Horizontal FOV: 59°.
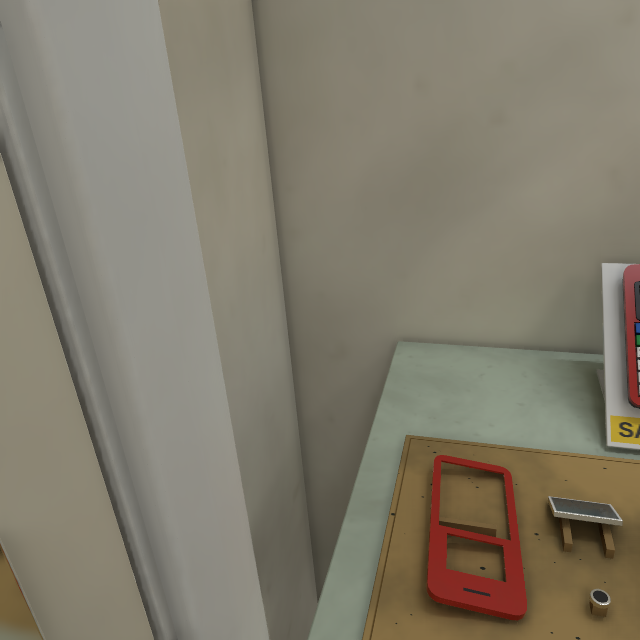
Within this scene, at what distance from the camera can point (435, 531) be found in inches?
15.01

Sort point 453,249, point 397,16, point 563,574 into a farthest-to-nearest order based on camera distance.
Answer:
point 453,249 > point 397,16 > point 563,574

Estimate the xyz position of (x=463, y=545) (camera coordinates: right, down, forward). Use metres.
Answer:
(0.098, 0.153, 0.386)

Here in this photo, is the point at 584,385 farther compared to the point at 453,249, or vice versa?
the point at 453,249

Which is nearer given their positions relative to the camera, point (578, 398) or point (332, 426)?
point (578, 398)

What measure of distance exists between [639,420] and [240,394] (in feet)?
1.16

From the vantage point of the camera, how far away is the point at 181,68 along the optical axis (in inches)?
16.56

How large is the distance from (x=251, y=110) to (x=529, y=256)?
31.2 centimetres

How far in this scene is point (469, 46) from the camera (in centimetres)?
50.4

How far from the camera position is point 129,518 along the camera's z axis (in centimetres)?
19.3

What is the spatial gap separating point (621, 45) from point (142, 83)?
0.46 m

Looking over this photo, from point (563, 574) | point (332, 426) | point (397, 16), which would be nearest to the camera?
point (563, 574)

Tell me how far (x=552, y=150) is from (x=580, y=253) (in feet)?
0.35

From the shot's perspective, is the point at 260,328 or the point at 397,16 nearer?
the point at 397,16

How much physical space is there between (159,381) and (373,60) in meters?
0.45

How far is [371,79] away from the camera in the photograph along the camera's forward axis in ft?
1.76

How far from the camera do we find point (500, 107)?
519 millimetres

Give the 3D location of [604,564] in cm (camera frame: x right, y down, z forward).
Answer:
(18.3, 15.7, 36.4)

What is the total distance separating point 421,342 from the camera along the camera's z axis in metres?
0.65

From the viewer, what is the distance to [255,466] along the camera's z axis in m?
0.61

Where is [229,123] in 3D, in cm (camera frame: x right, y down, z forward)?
(-8.0, -17.5, 50.4)

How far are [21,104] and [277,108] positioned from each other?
0.47 meters

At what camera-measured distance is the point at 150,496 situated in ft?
0.64
